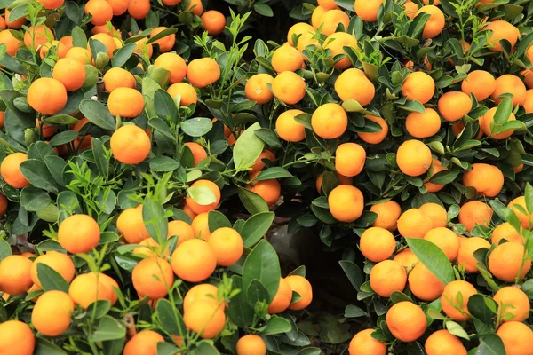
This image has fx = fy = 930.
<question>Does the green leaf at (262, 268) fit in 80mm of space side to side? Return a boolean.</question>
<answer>True</answer>
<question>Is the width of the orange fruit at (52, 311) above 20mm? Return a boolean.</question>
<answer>True</answer>
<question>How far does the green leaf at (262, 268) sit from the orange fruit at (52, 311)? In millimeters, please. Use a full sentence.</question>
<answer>In the real scene, the orange fruit at (52, 311) and the green leaf at (262, 268) are separated by 204mm, point to point.</answer>
